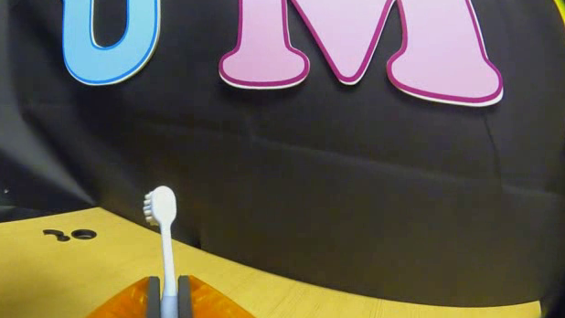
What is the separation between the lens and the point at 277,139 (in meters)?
0.375

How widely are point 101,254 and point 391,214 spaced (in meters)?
0.469

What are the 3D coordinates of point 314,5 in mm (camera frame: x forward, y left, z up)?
(314, -58, 204)

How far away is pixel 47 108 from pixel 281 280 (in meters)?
0.693

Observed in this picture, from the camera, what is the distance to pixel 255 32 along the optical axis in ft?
1.135

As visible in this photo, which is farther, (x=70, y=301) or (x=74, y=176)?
(x=74, y=176)

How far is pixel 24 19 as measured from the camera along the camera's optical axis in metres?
0.497

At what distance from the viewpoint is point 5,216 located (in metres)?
0.573

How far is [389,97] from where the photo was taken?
31.2 centimetres

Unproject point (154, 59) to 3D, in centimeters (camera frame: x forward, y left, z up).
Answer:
(40.9, 19.3, 18.1)

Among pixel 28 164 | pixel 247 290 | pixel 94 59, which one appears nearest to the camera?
pixel 247 290

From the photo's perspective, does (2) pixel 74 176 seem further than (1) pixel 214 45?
Yes

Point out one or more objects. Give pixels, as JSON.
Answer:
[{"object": "toothbrush", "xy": [165, 243]}]

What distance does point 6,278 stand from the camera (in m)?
0.254

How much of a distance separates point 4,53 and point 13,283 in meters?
0.810

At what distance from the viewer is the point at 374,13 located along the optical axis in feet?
0.965

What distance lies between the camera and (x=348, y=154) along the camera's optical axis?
34.6cm

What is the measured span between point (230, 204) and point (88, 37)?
45.9 centimetres
